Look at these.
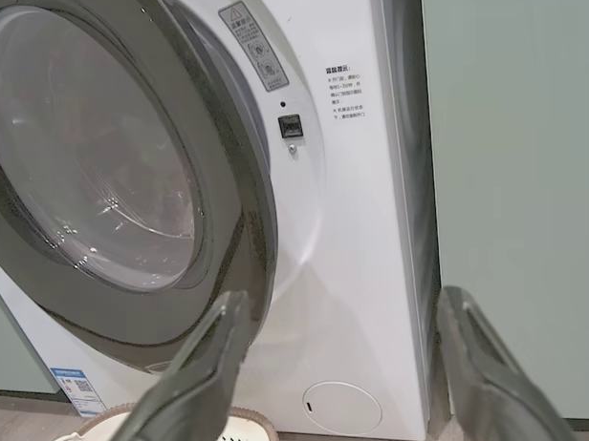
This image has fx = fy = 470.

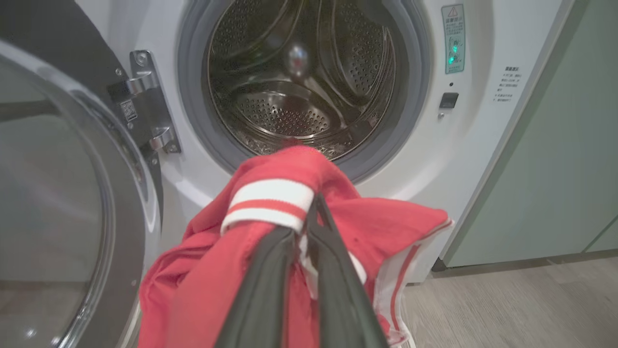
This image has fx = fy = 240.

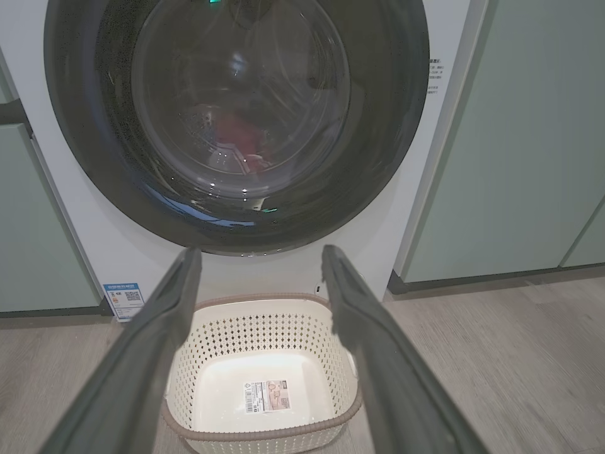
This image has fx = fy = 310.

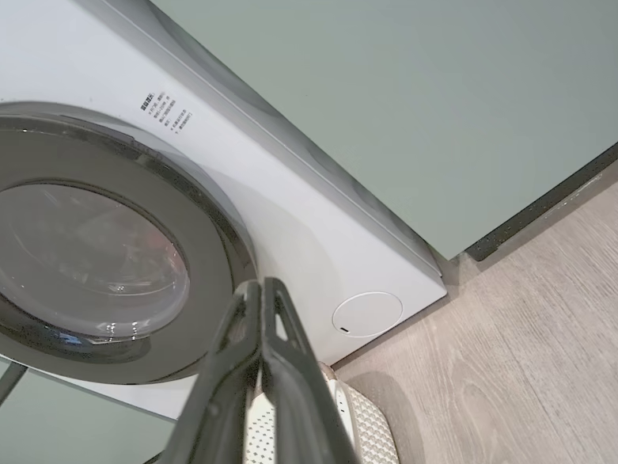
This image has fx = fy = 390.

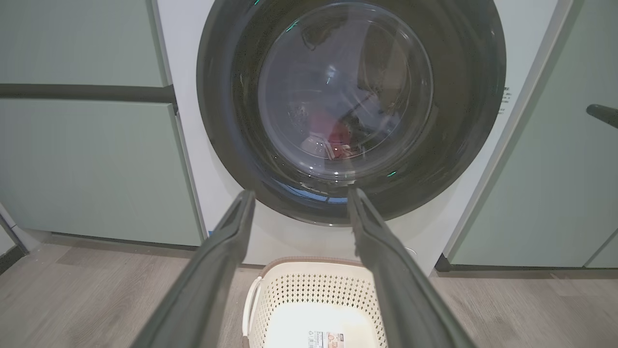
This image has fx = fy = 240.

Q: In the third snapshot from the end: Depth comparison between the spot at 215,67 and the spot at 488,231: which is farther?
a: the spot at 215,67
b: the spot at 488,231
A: b
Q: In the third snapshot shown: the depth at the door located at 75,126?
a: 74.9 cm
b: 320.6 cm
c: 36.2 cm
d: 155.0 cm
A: c
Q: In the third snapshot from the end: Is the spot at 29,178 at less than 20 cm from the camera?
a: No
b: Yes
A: a
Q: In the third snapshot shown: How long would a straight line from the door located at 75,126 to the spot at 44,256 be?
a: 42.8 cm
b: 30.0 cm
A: b
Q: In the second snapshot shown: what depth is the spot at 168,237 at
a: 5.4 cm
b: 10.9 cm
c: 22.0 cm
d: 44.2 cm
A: d
